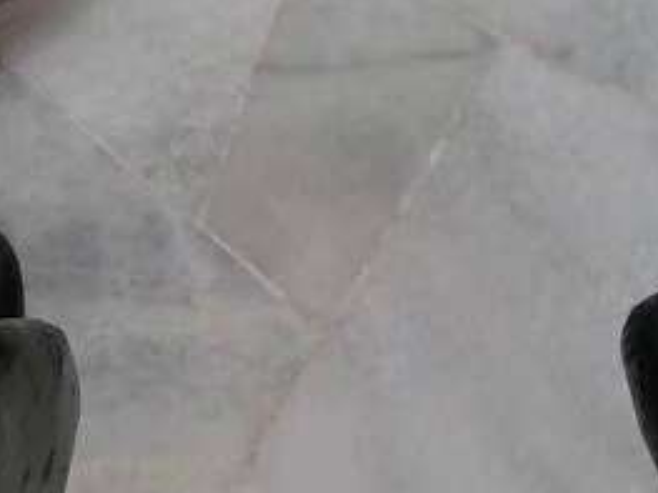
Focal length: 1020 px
### Tell me the distance from the viewpoint to the spot at column 436, row 86.
A. 622 mm
B. 412 mm
A

### Which of the spot at column 48, row 163 and the spot at column 1, row 344 is the camera farther from?
A. the spot at column 48, row 163
B. the spot at column 1, row 344
A

### In this picture, how far from the camera is the spot at column 534, row 396?
A. 1239 mm
B. 657 mm
B

